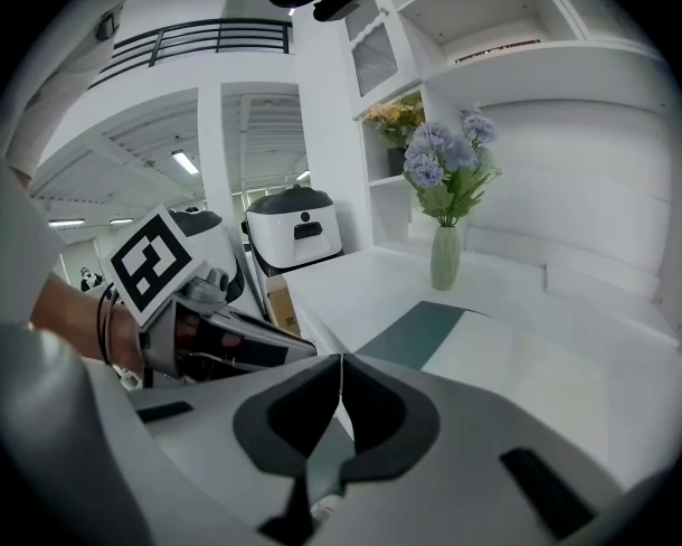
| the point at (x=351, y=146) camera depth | 911 millimetres |
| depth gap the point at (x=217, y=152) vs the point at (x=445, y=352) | 904 millimetres |
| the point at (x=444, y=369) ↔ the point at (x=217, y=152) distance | 1904 millimetres |
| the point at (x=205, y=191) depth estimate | 1138 millimetres |
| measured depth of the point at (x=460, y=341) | 192 millimetres |
